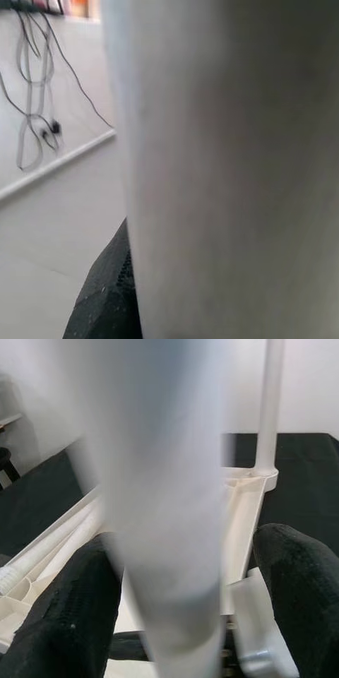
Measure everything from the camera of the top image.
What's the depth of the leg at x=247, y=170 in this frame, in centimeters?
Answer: I'd estimate 5.7 centimeters.
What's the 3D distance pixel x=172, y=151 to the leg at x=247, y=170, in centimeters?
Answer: About 1.7 centimeters, straight-line.
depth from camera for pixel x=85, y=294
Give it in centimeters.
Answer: Somewhere near 6.2 centimeters.
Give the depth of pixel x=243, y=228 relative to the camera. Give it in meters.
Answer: About 0.057 meters from the camera.
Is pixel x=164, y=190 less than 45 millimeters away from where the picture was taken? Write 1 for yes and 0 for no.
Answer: 0
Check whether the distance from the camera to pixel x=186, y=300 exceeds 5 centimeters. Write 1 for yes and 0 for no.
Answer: 1
